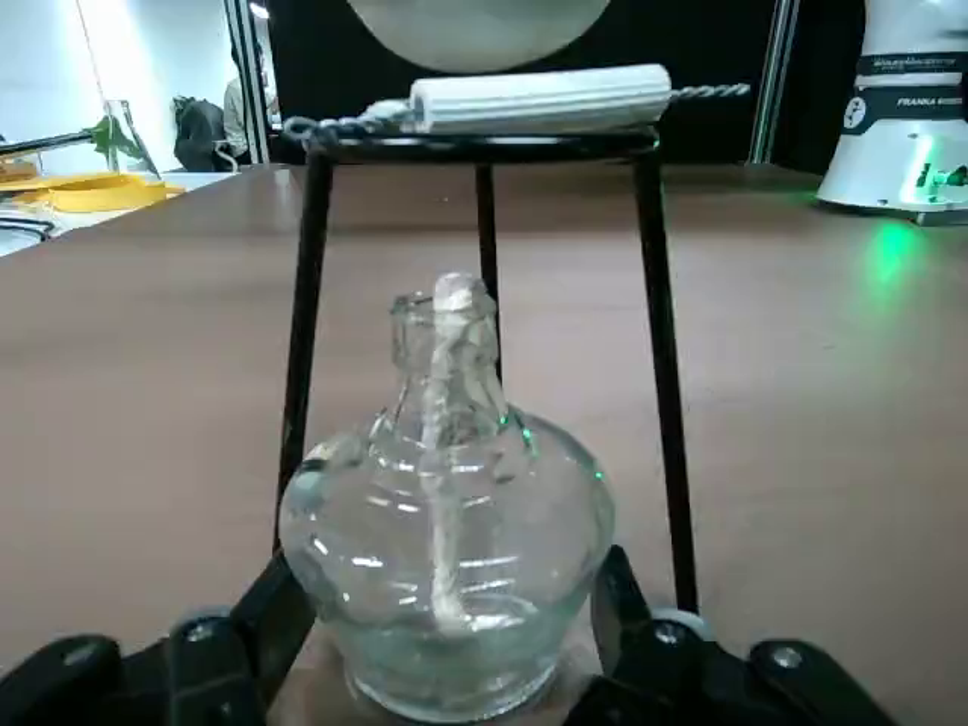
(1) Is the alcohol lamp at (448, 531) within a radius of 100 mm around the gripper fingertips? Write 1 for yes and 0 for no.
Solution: 1
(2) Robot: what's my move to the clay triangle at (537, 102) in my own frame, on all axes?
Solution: Travel 19 mm to the right, 109 mm up and 24 mm back.
